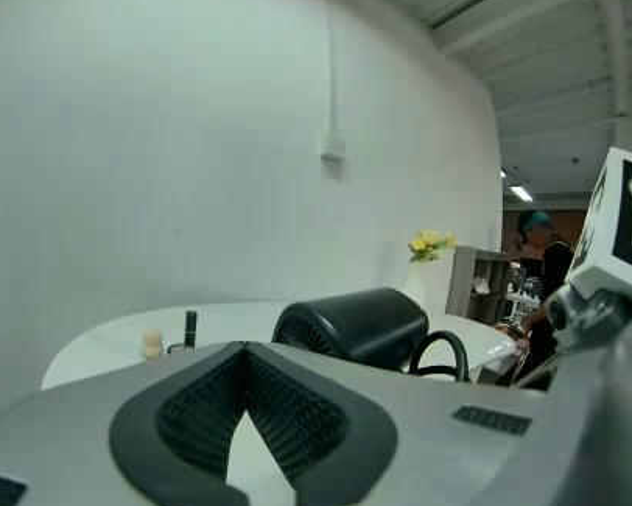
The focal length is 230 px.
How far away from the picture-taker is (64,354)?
0.773 feet

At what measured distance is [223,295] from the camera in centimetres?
72.6

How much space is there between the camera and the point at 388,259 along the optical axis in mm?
1136

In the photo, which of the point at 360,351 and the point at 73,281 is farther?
the point at 73,281

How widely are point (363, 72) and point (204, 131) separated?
844mm

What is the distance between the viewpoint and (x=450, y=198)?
142.5cm

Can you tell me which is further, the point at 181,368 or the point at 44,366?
the point at 44,366

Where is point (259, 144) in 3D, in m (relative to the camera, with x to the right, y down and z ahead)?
(-0.181, -0.376, 0.737)

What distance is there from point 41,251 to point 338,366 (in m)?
0.852

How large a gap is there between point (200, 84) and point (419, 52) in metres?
1.474

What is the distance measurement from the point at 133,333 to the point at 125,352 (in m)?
0.078

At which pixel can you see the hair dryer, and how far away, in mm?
[363, 326], 147 mm

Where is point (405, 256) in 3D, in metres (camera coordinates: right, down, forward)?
(0.448, 0.019, 1.206)

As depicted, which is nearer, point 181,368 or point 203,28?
point 181,368

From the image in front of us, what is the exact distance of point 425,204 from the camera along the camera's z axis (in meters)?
1.273

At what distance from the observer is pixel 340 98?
91.0 centimetres

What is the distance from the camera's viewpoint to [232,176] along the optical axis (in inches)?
27.58

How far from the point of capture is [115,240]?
52.3cm
